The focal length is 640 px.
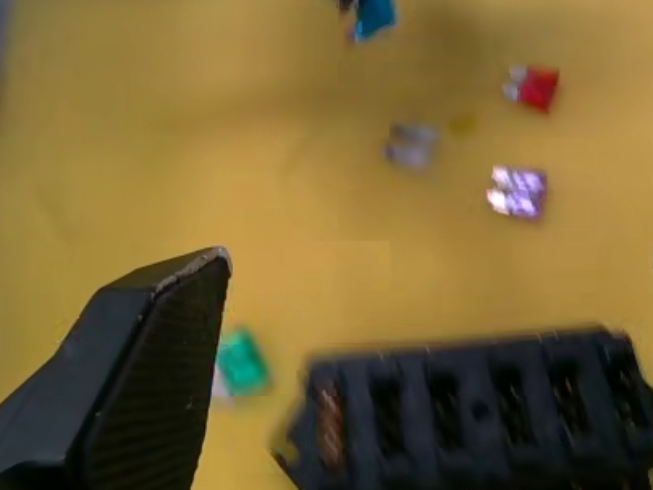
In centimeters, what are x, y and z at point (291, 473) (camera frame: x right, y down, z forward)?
(-0.9, 5.8, 16.6)

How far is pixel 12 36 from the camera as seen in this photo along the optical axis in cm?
26.8

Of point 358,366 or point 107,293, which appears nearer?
point 107,293

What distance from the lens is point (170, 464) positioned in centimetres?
8.0

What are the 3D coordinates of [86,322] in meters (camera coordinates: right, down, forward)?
(-0.027, 0.009, 0.074)

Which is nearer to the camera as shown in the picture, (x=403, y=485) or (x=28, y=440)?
(x=28, y=440)

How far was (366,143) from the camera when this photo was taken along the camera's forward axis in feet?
0.760

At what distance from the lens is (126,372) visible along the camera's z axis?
68 millimetres

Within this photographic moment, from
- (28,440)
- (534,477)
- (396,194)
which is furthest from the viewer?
(396,194)

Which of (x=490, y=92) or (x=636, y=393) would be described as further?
(x=490, y=92)

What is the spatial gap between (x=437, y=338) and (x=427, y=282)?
1.9 centimetres

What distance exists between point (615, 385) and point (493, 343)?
3.3 cm

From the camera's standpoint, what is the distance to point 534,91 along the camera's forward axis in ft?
0.775

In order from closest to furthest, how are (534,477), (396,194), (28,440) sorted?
(28,440)
(534,477)
(396,194)

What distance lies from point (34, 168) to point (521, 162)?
0.174 m

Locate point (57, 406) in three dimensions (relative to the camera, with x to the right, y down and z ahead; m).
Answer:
(-0.026, 0.015, 0.064)

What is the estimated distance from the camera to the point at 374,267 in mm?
209

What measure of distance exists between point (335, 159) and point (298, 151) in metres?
0.014

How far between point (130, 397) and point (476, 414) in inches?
4.54

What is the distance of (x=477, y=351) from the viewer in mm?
170

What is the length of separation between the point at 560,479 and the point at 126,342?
0.412 ft

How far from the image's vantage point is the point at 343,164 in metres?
0.228

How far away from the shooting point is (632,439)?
15.3 centimetres
